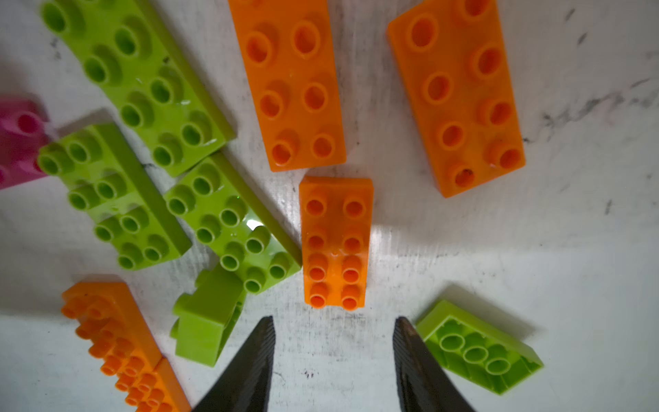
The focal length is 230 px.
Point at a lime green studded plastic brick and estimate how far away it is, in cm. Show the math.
Location: (114, 199)
Edge pixels: (89, 216), (149, 177)
Apparent size = sqrt((149 - 89)**2 + (216 - 177)**2) = 72 px
Real size ~ 3.4 cm
Depth = focal length * real size / apparent size = 230 * 3.4 / 72 = 10.9 cm
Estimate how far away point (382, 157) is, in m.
0.107
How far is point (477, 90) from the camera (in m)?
0.082
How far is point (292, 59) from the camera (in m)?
0.082
